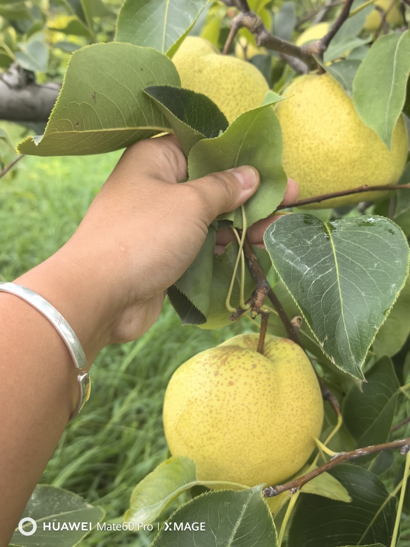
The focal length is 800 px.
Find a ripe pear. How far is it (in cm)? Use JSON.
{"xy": [244, 410], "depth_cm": 43.4}
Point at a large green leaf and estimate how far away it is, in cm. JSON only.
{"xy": [105, 101], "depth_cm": 42.7}
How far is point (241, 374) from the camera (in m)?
0.447
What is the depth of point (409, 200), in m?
0.520
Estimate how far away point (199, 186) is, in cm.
45.4
